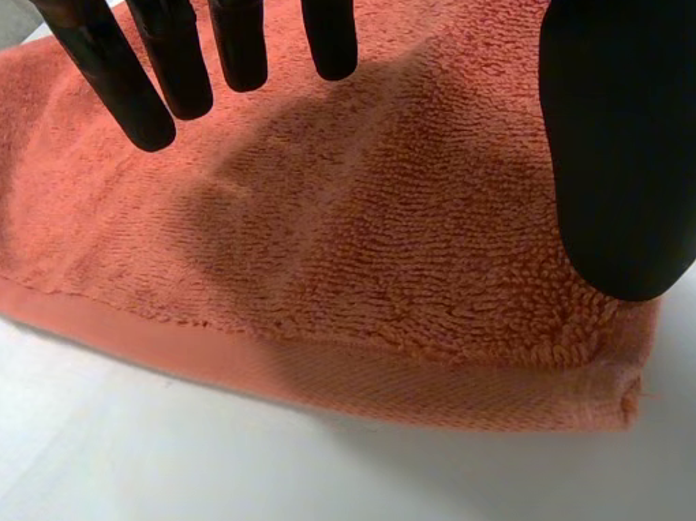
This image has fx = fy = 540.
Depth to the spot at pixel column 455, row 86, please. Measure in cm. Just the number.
16.0
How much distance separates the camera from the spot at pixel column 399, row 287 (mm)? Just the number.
133
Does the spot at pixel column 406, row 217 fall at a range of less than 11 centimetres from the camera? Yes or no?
no
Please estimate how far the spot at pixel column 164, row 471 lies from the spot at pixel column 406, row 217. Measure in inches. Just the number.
3.6
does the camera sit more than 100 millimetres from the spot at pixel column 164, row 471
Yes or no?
yes
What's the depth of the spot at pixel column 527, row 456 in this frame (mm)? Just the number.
111
